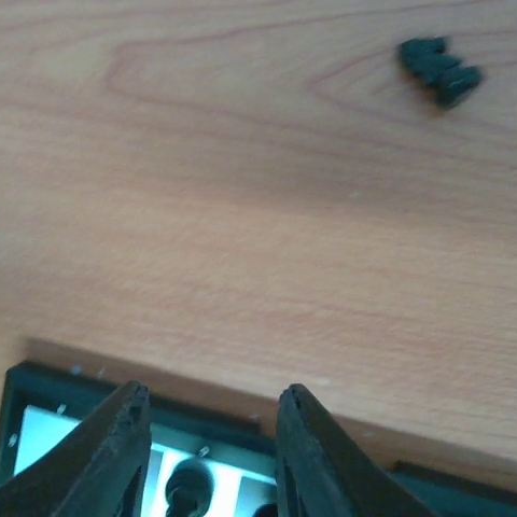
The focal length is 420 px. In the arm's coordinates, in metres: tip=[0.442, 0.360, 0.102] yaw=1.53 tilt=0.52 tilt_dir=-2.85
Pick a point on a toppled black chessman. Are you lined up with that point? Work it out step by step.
Toppled black chessman: pixel (441, 72)
Spot straight below the gripper: (257, 334)
Error right in the image ≈ 0.072 m
Error up in the image ≈ 0.103 m
Image right, in the arm's axes = (cos(yaw), sin(yaw)) = (cos(1.53), sin(1.53)) = (0.041, 0.999)
Image up, in the arm's axes = (-sin(yaw), cos(yaw)) = (-0.999, 0.041)
Move = error right × image right + error up × image up = 0.072 × (0.041, 0.999) + 0.103 × (-0.999, 0.041) = (-0.100, 0.076) m
Goal = tip + move = (0.442, 0.360) + (-0.100, 0.076) = (0.342, 0.436) m
Length of the move = √((-0.100)² + 0.076²) = 0.126 m
Lined up (within 0.02 m)? 0.126 ≥ 0.02, so no
